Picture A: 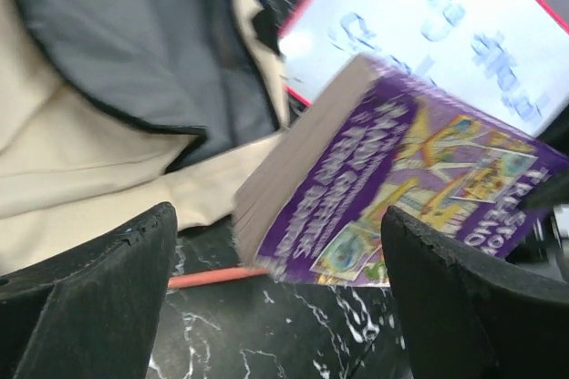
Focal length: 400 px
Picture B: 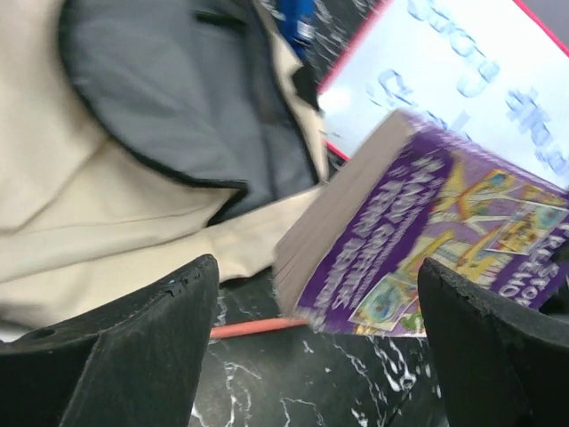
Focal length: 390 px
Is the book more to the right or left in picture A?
Right
